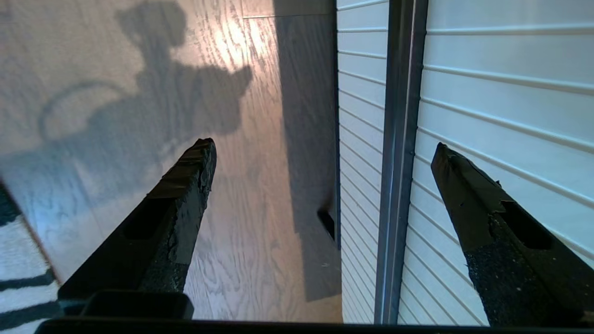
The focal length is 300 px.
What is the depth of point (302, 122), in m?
0.487
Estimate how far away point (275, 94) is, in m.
0.458
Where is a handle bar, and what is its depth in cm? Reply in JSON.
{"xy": [398, 138], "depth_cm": 21.9}
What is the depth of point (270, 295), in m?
0.609
